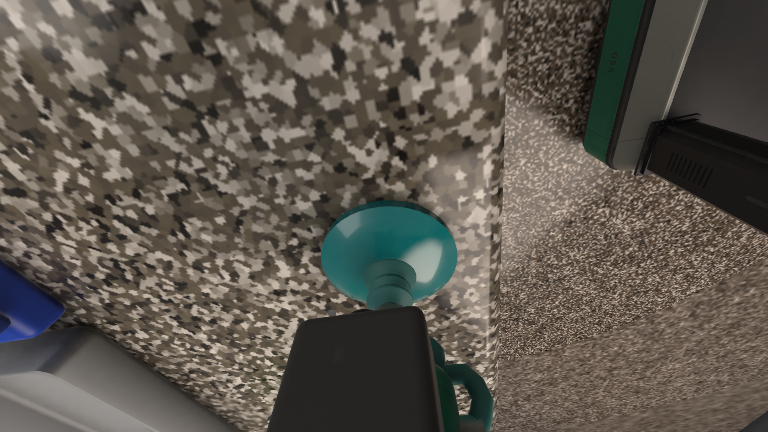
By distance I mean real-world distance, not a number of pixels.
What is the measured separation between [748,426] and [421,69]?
4.186 meters

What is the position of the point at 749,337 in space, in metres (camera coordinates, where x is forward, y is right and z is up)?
(1.561, 2.103, -0.699)

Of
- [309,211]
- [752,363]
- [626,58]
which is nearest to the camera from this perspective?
[309,211]

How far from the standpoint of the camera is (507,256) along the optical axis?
3.990 ft

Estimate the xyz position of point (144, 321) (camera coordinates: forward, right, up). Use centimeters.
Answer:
(16.9, -14.9, -6.6)

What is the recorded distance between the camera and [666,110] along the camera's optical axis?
2.032ft

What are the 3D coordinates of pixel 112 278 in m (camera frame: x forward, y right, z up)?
(0.147, -0.147, -0.034)

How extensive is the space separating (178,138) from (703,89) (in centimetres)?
95.1

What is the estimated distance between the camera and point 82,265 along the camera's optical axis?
141 mm

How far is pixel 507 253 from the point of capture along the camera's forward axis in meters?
1.206

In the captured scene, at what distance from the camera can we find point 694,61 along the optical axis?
56.3cm

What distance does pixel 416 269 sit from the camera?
123mm

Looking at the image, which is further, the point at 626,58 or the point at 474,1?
the point at 626,58

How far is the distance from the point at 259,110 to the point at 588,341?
209.8cm

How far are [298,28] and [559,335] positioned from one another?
6.413ft

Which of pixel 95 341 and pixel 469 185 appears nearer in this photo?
pixel 469 185

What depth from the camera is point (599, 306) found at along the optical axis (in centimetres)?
141.1

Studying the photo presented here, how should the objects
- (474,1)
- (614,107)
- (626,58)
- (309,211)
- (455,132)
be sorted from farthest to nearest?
(614,107), (626,58), (309,211), (455,132), (474,1)

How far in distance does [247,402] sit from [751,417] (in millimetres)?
3955

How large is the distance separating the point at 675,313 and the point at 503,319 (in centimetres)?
89.8

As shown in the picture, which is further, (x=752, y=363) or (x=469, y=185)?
(x=752, y=363)

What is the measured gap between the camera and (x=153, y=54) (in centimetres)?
8.7

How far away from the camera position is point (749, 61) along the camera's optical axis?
563 millimetres
